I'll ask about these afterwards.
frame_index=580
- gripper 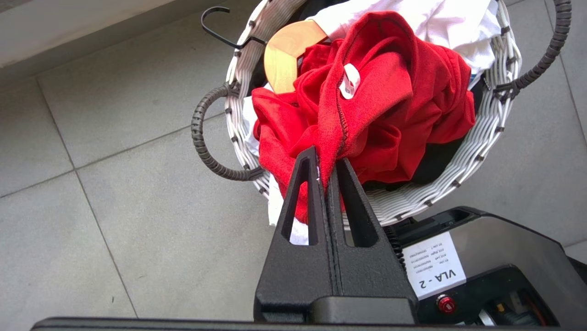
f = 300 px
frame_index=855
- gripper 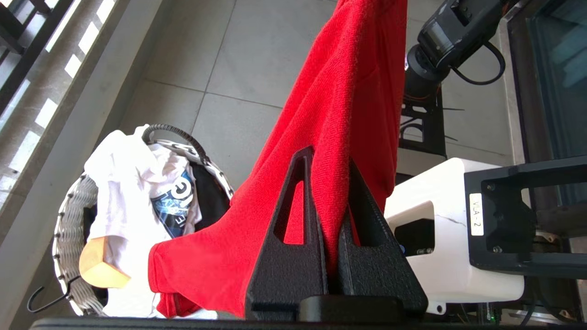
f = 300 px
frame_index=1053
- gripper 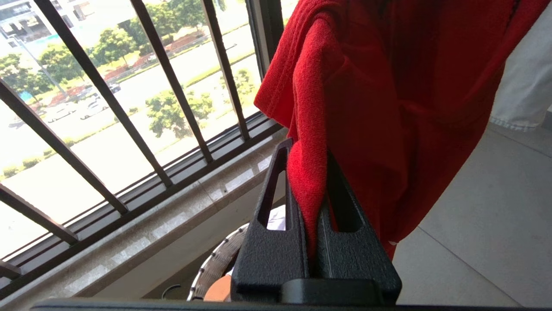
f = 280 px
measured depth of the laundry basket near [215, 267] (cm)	62.2
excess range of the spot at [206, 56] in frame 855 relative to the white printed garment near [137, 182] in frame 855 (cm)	55.5
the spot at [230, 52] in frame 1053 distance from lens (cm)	74.3
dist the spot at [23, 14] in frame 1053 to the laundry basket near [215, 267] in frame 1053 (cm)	57.4
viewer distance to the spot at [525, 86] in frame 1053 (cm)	59.1
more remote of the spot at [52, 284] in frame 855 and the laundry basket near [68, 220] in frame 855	spot at [52, 284] in frame 855
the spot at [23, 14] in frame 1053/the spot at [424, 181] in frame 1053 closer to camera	spot at [424, 181] in frame 1053
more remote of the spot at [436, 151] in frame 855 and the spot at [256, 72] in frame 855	spot at [256, 72] in frame 855
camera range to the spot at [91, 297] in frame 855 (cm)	56.6
